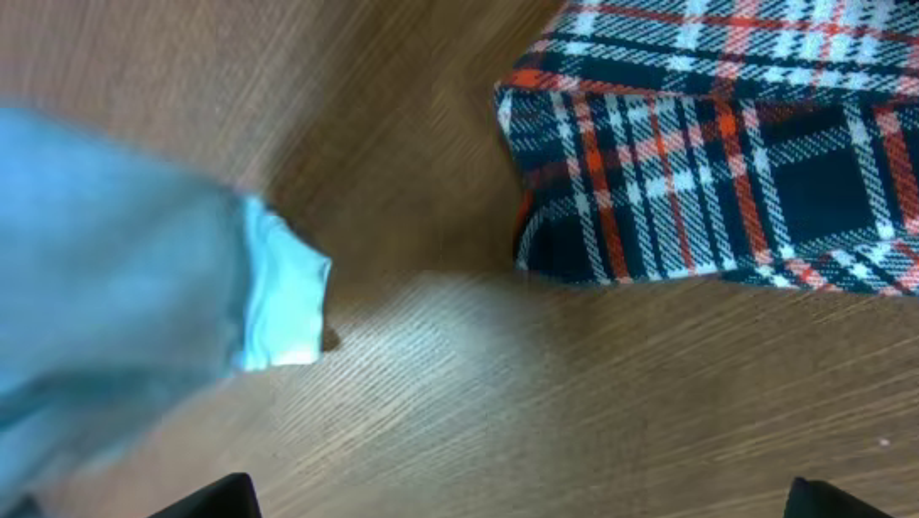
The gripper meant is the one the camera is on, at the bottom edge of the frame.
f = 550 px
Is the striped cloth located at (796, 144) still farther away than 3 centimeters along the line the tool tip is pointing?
yes
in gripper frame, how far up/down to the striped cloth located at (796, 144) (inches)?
2.0 inches up
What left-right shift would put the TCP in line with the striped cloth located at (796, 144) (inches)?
2.6 inches to the right
